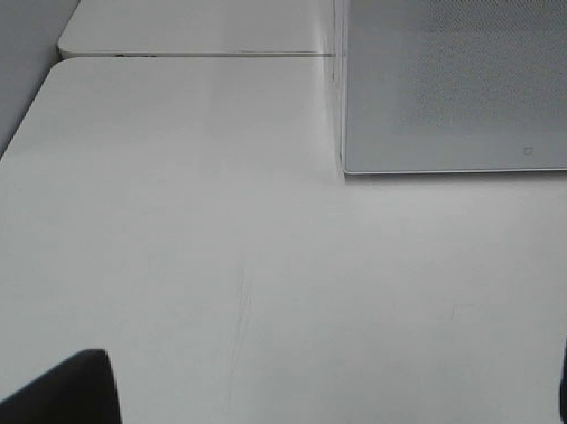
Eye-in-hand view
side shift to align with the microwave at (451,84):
9.4 cm to the right
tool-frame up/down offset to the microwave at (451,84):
3.4 cm up
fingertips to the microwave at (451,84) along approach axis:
36.8 cm
